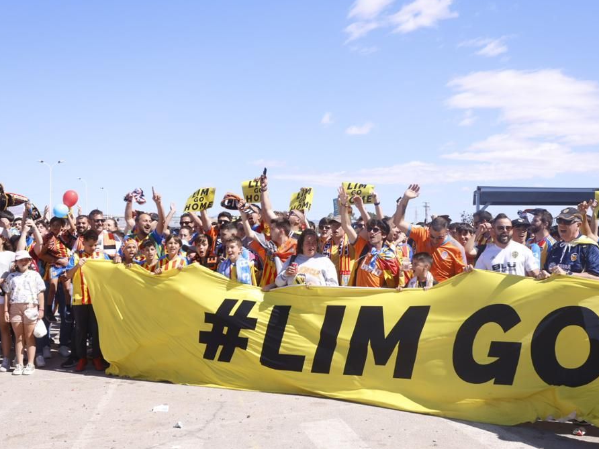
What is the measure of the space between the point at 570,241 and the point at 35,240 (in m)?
7.48

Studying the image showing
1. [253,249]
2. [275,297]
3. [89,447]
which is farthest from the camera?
[253,249]

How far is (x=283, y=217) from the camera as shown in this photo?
8296 mm

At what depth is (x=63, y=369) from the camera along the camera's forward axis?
8209mm

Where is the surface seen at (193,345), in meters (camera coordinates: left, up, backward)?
(1.30, -1.48, -7.26)

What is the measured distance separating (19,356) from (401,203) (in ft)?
17.9

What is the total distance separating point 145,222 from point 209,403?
3.82m

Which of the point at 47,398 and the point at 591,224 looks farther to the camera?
the point at 591,224

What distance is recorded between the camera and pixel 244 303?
7.18 m

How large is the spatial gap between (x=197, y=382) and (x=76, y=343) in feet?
7.03

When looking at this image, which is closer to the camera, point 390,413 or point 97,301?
point 390,413

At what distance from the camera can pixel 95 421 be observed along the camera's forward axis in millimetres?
5749

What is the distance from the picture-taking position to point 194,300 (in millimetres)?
7340

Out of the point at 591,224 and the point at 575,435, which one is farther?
the point at 591,224

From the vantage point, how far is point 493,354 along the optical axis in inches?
230

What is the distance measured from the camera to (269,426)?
5546mm

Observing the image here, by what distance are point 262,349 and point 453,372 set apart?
85.7 inches

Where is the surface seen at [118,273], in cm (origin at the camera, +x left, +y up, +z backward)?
(242, -66, -797)

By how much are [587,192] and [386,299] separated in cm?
2761

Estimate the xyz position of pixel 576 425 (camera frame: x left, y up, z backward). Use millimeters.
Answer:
(-2585, -1874, -5586)

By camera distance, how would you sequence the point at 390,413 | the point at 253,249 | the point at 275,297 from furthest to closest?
the point at 253,249, the point at 275,297, the point at 390,413

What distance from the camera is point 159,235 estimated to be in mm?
9147

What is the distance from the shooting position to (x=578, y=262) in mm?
6530
